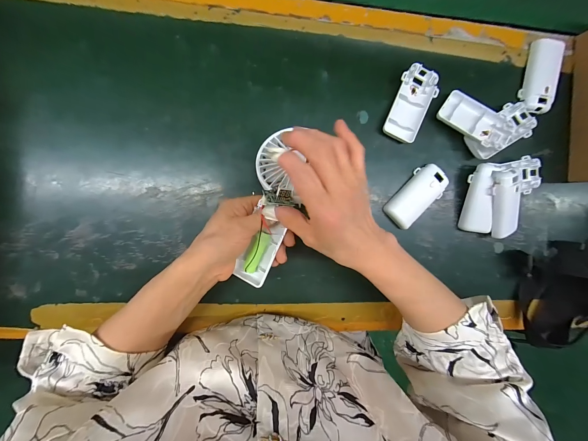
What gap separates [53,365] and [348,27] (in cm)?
50.3

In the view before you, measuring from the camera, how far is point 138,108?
301mm

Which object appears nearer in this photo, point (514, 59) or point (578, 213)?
point (514, 59)

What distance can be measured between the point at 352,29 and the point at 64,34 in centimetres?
34.0

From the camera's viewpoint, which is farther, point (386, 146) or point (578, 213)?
point (578, 213)

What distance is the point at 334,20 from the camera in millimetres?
314

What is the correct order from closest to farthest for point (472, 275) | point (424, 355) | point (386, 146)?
point (424, 355), point (386, 146), point (472, 275)

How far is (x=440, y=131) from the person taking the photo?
34.7 cm

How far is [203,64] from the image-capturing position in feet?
0.968

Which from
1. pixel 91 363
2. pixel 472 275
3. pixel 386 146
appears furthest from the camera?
pixel 472 275

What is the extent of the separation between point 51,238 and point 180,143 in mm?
189

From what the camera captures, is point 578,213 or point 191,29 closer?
point 191,29

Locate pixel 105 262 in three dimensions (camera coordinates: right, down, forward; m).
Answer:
(-0.232, 0.052, 0.305)

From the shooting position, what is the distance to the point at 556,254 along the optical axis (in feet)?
1.212

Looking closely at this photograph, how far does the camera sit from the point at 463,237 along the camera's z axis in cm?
36.2

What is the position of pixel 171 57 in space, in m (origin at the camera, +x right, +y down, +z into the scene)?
(-0.147, -0.195, 0.297)

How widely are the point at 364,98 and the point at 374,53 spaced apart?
5.6 cm

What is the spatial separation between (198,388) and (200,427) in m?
0.030

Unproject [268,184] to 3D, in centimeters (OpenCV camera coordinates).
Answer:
(-2.7, -3.8, 26.0)

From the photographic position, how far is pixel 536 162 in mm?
350

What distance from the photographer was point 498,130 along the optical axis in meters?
0.331

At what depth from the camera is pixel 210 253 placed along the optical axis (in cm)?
23.6

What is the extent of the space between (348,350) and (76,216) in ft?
1.164
